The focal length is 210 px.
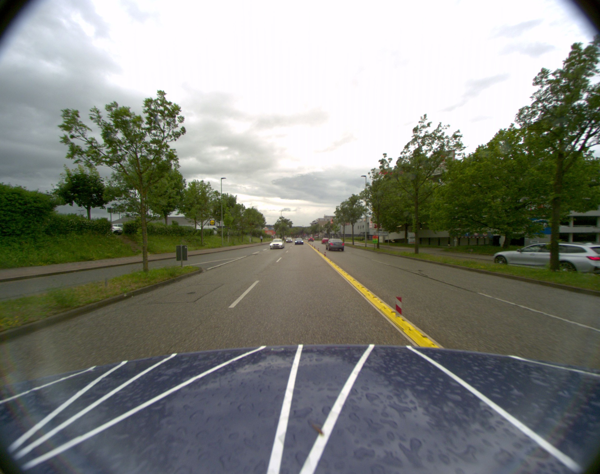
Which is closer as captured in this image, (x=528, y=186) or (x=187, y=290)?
(x=187, y=290)

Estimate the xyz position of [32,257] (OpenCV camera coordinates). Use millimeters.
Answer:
(-13522, 905, 10606)

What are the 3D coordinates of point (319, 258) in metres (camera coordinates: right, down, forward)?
(1.40, 1.45, 15.77)

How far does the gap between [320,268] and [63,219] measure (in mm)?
16905

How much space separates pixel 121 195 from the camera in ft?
52.0

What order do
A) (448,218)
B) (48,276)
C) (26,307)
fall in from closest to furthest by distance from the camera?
1. (26,307)
2. (48,276)
3. (448,218)

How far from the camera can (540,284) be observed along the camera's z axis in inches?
289

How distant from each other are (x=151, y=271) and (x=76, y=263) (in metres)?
7.39

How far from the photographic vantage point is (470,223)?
21.7 meters

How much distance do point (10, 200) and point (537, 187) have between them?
120ft

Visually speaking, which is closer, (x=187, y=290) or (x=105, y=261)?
(x=187, y=290)

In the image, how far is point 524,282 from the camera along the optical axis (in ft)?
25.3

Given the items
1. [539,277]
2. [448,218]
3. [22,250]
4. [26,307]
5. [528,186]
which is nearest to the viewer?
[26,307]

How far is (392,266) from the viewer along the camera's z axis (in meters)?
12.3

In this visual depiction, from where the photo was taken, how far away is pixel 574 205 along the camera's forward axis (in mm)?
17750

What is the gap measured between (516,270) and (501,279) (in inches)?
47.8

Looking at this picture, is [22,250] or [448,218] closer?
[22,250]

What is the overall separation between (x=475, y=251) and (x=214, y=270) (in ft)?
79.3

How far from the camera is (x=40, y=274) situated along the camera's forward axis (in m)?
8.83

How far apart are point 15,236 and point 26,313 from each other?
11020 millimetres

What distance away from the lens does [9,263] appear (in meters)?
9.52

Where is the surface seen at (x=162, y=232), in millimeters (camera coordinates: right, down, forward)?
(-15721, -746, 23936)

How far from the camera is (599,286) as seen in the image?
6.26 meters
